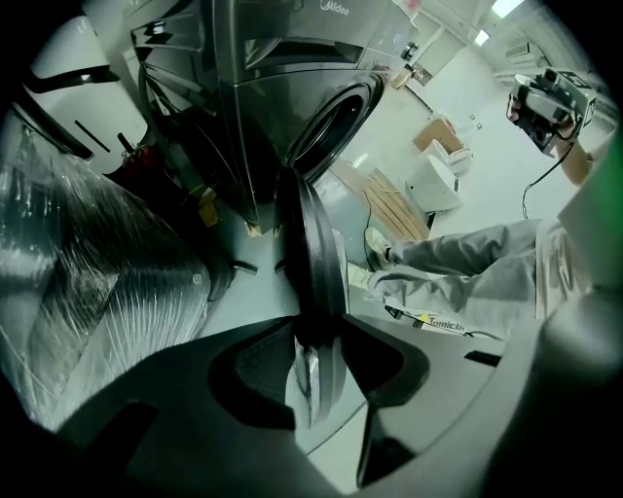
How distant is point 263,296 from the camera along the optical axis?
714 millimetres

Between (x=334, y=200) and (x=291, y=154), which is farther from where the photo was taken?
(x=334, y=200)

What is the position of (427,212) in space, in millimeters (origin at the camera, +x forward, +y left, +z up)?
(1660, -1527, 461)

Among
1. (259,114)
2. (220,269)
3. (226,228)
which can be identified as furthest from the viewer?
(226,228)

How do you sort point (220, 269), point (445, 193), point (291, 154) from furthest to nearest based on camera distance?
point (445, 193) > point (220, 269) > point (291, 154)

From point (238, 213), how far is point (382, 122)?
2.578 m

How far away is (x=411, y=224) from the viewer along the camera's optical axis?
1380 mm

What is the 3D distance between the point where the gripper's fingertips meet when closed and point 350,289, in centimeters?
76.6

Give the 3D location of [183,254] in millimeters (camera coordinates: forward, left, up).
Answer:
(358, 393, -23)

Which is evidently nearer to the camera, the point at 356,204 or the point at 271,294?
the point at 271,294

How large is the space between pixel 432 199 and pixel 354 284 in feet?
5.170

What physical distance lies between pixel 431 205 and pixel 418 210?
0.202 m

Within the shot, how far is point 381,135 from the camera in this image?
1.680 meters

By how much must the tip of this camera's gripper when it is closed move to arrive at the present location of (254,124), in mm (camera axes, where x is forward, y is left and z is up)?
(33, 81, 206)

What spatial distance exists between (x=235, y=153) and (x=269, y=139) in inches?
2.35

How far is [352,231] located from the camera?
3.069 ft

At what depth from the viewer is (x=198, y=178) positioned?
59.2 cm

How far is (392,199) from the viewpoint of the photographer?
1.329 m

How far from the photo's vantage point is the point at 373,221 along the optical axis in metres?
1.042

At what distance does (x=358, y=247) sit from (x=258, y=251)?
0.604 meters

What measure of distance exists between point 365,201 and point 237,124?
1.084m

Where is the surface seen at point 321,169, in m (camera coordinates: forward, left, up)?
(0.624, -0.035, 0.352)

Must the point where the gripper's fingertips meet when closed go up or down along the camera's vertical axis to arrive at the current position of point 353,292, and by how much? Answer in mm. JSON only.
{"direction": "down", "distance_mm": 213}

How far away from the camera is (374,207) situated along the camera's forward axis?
1.138 metres

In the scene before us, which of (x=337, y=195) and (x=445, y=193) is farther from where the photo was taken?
(x=445, y=193)

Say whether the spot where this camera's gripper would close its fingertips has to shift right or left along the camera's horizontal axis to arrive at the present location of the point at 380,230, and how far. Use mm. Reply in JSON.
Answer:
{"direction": "right", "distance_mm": 493}

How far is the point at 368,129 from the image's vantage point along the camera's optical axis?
1.612 metres
